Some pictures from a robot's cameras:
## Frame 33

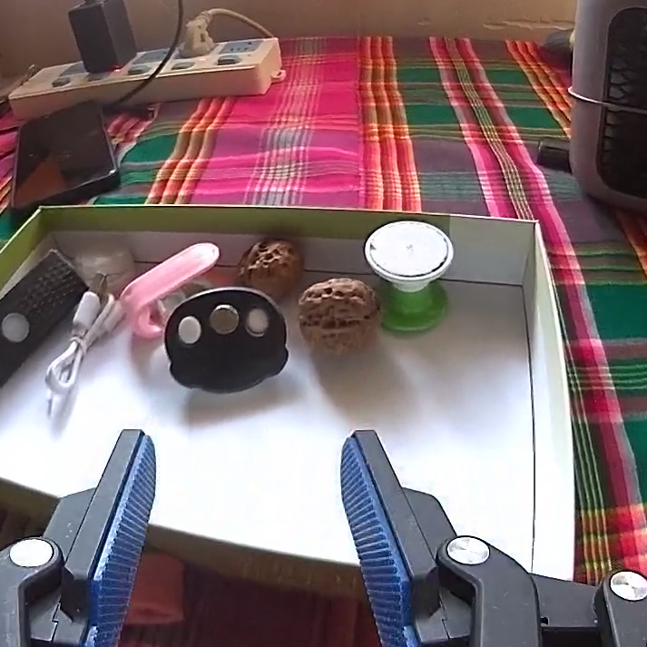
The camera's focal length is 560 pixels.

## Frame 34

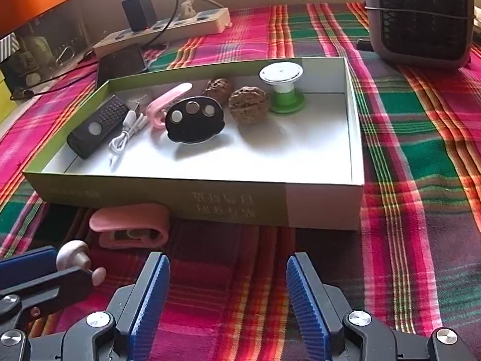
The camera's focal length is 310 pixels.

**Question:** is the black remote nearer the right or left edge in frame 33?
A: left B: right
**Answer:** A

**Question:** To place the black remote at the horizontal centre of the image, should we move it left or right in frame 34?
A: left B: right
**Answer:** B

